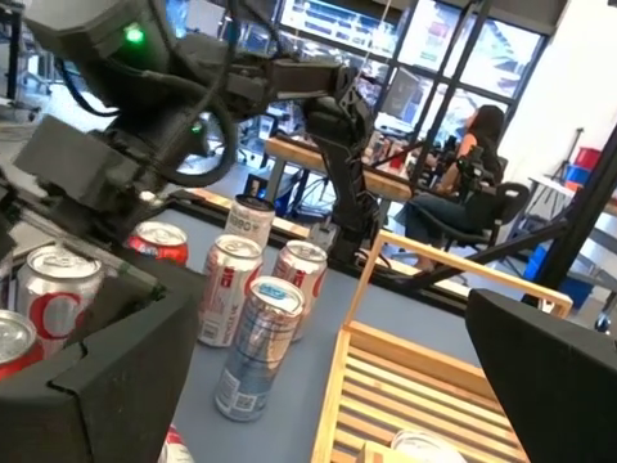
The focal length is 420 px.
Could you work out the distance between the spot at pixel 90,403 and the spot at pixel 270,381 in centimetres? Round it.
Approximately 35cm
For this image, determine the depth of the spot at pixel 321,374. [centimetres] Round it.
Approximately 50cm
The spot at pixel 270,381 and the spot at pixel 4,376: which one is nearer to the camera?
The spot at pixel 4,376
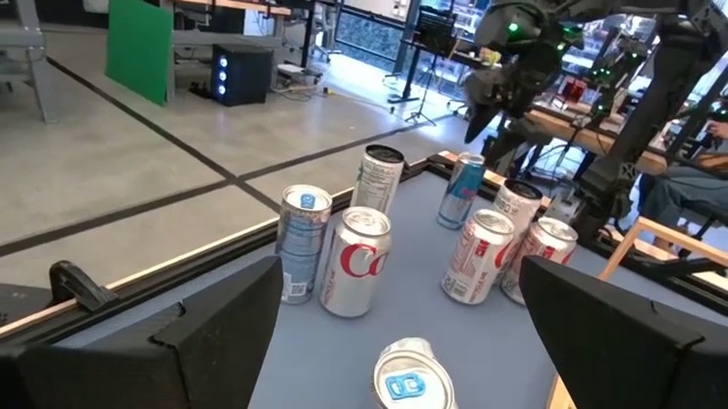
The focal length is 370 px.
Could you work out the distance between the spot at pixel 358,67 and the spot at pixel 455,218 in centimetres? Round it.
Approximately 378cm
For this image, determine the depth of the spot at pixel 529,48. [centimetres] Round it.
Approximately 50cm
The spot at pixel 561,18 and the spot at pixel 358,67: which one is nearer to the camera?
The spot at pixel 561,18
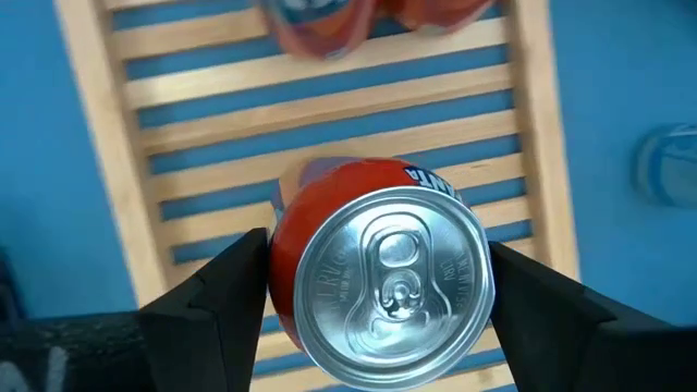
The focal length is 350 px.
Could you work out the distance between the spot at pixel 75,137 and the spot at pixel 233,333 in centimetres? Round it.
Approximately 20cm
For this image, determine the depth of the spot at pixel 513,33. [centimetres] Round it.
Approximately 20cm
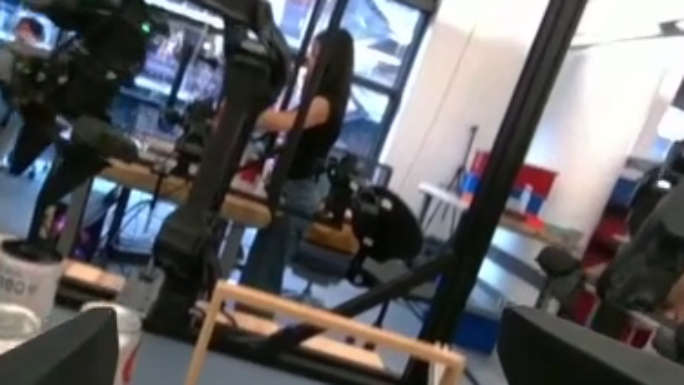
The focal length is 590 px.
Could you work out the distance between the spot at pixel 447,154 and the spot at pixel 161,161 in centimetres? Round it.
Approximately 261cm
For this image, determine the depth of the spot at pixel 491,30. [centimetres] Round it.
Approximately 435cm
